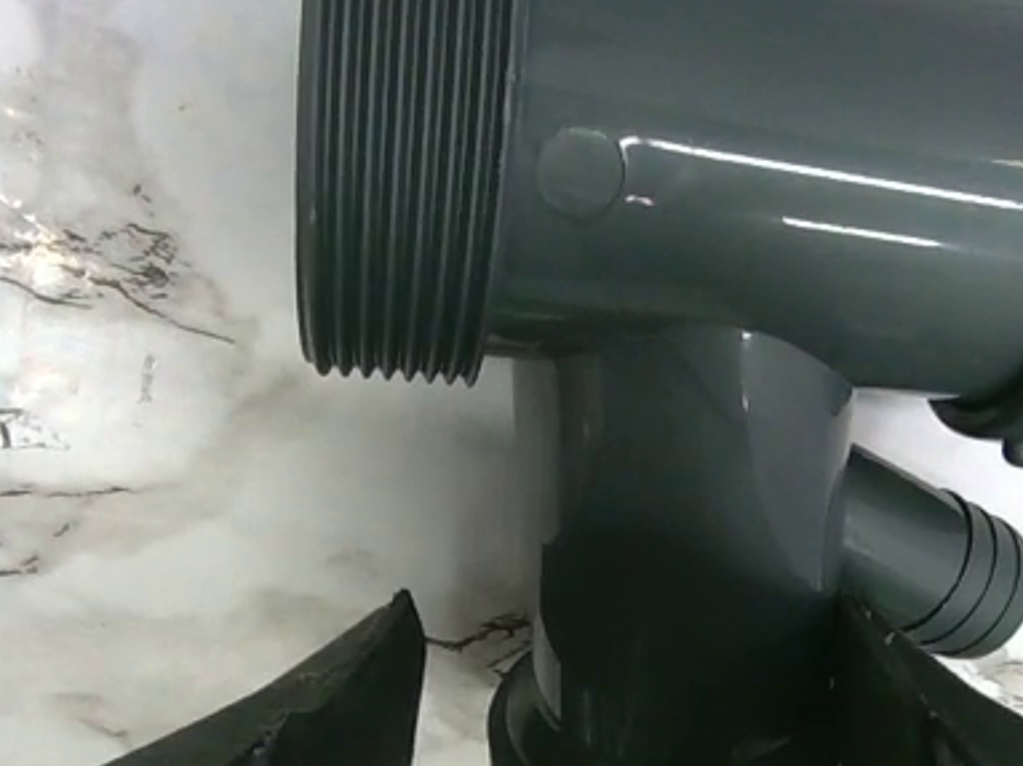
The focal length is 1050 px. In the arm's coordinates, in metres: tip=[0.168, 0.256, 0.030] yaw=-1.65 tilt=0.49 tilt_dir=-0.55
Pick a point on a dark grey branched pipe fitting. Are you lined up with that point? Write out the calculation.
Dark grey branched pipe fitting: at (722, 169)
Going straight down, the gripper lands at: (624, 635)
Error right in the picture ≈ 0.006 m
Error up in the picture ≈ 0.067 m
Picture right, in the arm's axes = (cos(yaw), sin(yaw)) = (cos(-1.65), sin(-1.65)) = (-0.079, -0.997)
Picture up, in the arm's axes = (-sin(yaw), cos(yaw)) = (0.997, -0.079)
Move = error right × picture right + error up × picture up = 0.006 × (-0.079, -0.997) + 0.067 × (0.997, -0.079) = (0.066, -0.011) m
New position = tip + move = (0.168, 0.256) + (0.066, -0.011) = (0.234, 0.245) m
Distance to move = √(0.066² + (-0.011)²) = 0.067 m
Lined up (within 0.02 m)? 0.067 ≥ 0.02, so no
